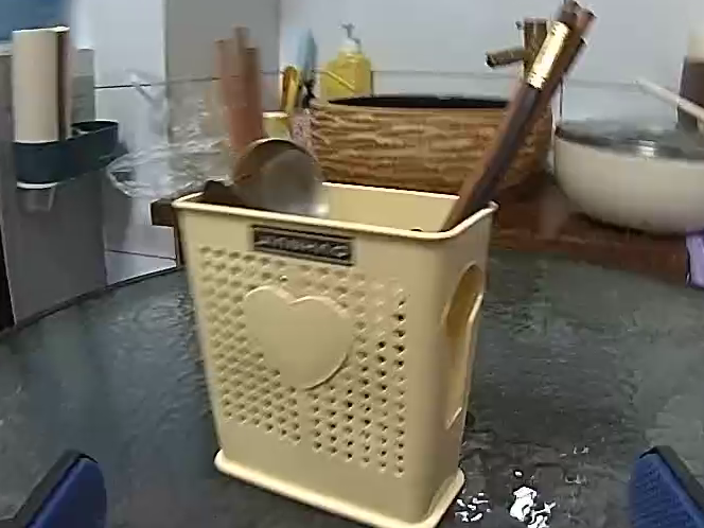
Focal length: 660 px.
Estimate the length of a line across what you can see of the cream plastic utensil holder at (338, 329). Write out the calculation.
Real size ~ 16.9 cm
Edge pixels: (301, 500), (337, 184)
Apparent size = sqrt((337 - 301)**2 + (500 - 184)**2) = 318 px
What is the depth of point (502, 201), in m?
0.96
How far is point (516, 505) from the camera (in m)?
0.33
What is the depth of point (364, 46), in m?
1.29
